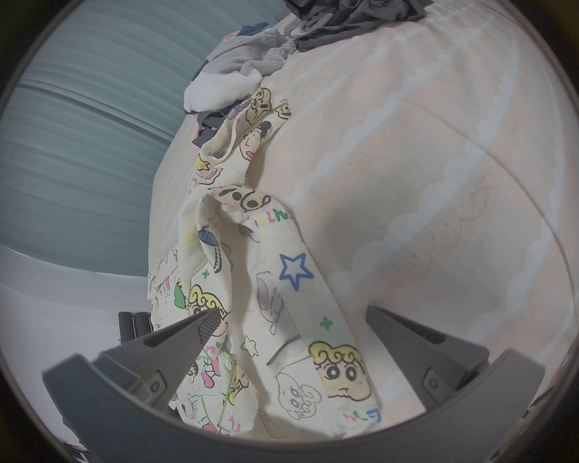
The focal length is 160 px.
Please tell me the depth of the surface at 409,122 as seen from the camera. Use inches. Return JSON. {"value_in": 3.3}
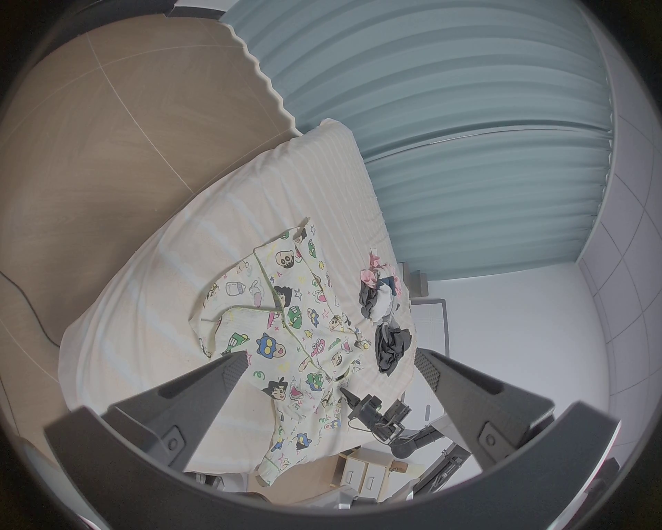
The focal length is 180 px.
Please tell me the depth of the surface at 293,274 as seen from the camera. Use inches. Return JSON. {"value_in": 15.4}
